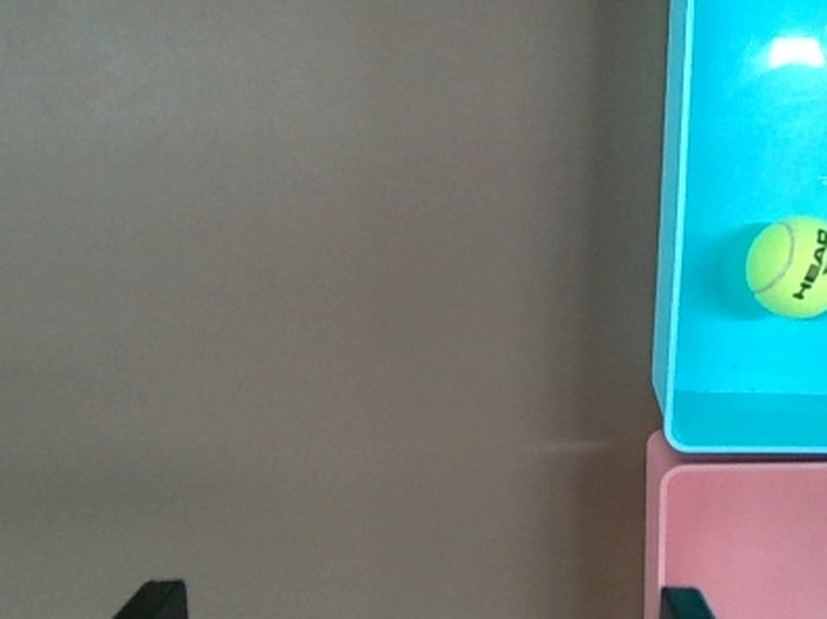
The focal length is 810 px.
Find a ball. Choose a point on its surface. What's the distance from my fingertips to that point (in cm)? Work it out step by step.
Where the fingertips would meet: pixel (429, 605), depth ≈ 16.4 cm
Ball: pixel (798, 264), depth ≈ 49.6 cm
Forward = object depth - fingertip depth = 49.6 - 16.4 = 33.2 cm
Right of the fingertips ≈ 20.6 cm
Down from the fingertips ≈ -8.9 cm
Distance = √(forward² + right² + down²) = √(33.2² + 20.6² + (-8.9)²) = 40.1 cm
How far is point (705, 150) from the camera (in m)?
0.552
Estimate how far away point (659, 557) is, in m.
0.497
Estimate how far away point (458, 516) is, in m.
0.599
